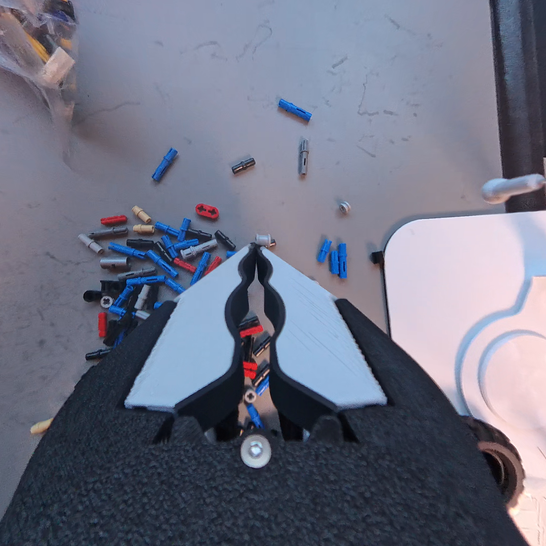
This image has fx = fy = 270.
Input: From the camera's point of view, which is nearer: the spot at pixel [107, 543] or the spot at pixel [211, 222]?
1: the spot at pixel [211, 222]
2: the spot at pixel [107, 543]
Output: 2
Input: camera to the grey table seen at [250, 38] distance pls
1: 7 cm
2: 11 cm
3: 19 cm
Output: 3
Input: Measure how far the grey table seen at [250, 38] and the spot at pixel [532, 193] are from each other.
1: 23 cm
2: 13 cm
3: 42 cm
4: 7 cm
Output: 1
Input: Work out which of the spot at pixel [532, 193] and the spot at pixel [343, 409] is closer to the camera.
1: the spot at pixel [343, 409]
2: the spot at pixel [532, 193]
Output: 1
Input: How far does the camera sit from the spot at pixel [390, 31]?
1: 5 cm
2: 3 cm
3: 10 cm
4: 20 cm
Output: 4
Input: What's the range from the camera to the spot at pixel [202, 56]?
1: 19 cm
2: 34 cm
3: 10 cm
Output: 1
